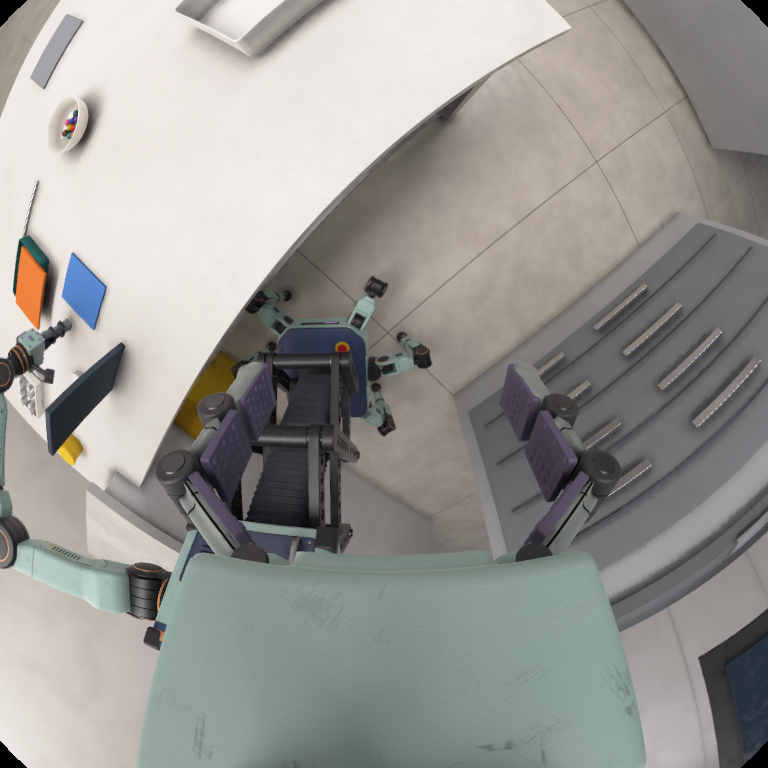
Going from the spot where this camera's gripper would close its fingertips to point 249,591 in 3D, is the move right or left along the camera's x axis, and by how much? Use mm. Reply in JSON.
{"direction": "left", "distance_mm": 24}

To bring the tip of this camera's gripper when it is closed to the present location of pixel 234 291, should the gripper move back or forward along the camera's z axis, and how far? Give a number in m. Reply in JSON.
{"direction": "forward", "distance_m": 0.336}

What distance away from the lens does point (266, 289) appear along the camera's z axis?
3.998 feet

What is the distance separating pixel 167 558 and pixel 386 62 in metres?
1.445

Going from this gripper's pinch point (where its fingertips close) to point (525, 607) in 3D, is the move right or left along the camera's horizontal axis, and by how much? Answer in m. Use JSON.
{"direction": "right", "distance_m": 0.020}

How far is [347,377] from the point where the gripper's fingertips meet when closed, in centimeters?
75.6

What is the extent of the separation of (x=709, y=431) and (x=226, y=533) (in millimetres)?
967

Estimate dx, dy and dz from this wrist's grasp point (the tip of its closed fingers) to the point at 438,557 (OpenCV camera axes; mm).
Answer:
(8, 33, -88)

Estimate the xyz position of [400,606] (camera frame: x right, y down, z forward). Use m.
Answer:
(0.003, 0.034, 0.040)

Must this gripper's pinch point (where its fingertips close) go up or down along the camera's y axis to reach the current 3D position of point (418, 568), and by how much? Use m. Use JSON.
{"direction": "down", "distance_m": 0.034}

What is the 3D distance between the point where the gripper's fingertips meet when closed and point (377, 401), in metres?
1.242

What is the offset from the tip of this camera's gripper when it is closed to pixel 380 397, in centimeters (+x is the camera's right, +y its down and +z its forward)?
(-1.8, 6.0, 125.7)

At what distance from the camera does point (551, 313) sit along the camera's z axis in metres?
1.255

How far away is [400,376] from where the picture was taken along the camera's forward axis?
1.448 meters

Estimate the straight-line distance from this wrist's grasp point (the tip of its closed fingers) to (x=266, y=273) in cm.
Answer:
41.2

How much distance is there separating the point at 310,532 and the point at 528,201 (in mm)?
1288

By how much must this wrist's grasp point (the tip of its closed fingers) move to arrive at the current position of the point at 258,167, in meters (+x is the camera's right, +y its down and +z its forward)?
(-0.188, -0.320, 0.226)

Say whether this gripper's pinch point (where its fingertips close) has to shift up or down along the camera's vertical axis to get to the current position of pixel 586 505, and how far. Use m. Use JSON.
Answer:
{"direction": "down", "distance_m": 0.036}

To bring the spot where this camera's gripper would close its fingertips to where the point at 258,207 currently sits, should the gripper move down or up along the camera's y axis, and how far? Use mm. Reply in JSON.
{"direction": "up", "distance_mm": 267}

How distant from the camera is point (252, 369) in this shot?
126mm
